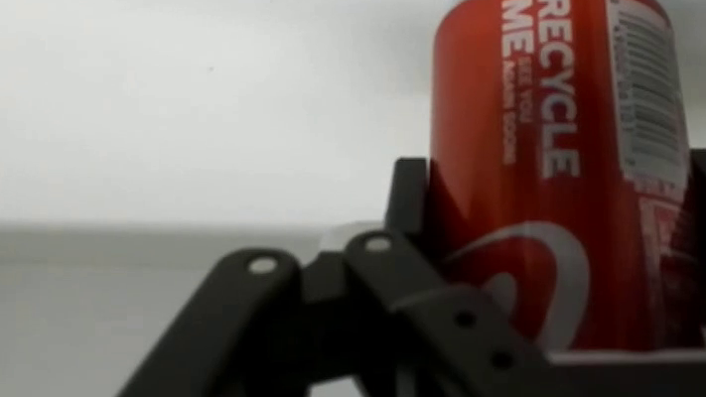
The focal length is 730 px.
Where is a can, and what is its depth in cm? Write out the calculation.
Position in the image: (560, 153)
Opposite edges: (430, 167), (688, 151)
Size in pixels = sqrt((688 - 430)^2 + (167 - 151)^2) = 258 px
Physical size: about 5.1 cm
Distance = focal length * physical size / size in pixels = 730 * 5.1 / 258 = 14.4 cm
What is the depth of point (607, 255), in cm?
12.5
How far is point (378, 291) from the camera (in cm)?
10.9
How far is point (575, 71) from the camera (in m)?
0.14
